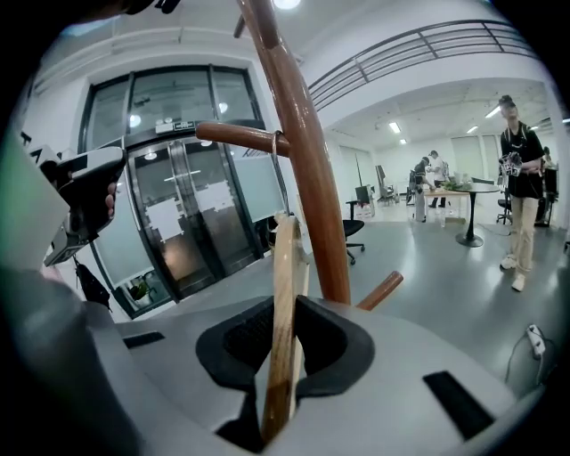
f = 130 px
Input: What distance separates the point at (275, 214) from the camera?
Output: It's about 8.2 ft away.
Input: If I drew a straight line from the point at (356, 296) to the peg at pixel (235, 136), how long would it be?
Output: approx 4.8 ft
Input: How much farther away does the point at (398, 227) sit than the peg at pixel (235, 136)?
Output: 7.6 ft more distance.
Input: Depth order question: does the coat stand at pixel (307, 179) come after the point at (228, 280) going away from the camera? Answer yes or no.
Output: no
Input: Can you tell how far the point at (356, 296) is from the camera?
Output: It's roughly 3.8 ft from the lens.
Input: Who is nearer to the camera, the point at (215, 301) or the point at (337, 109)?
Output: The point at (215, 301), it seems.
